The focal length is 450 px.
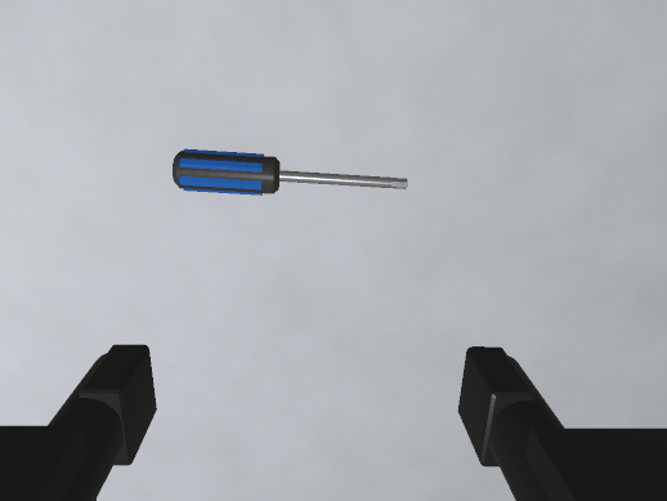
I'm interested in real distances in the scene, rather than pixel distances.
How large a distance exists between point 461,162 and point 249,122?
5.39 inches

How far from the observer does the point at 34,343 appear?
320 millimetres

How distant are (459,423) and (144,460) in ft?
0.843

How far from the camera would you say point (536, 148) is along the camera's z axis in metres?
0.288

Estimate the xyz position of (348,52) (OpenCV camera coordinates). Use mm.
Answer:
(9, -116, 257)

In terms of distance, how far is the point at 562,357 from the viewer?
0.355 metres

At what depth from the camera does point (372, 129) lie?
276 millimetres

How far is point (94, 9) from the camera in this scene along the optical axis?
0.784 ft

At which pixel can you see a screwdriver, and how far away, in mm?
(255, 174), 259 mm

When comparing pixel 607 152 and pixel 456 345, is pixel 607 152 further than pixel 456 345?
No

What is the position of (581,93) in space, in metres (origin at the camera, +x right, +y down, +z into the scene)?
(0.152, -0.096, 0.277)

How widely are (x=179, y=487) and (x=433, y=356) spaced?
0.787 feet

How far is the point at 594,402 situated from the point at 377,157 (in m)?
0.270

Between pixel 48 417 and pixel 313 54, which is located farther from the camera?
pixel 48 417

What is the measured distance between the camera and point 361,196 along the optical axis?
29.3 centimetres

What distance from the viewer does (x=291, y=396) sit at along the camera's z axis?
353mm

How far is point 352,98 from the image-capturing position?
26.8 centimetres
